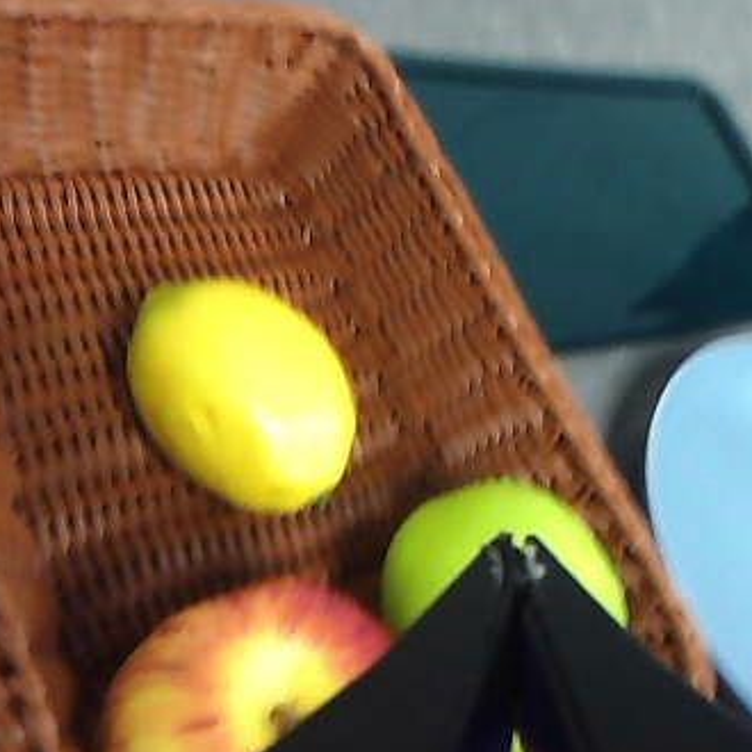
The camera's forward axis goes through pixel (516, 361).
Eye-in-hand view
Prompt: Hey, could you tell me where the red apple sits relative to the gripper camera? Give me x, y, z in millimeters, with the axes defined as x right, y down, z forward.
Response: (-63, 70, 237)

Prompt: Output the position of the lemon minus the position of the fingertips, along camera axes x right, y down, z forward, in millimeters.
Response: (-76, -19, 157)

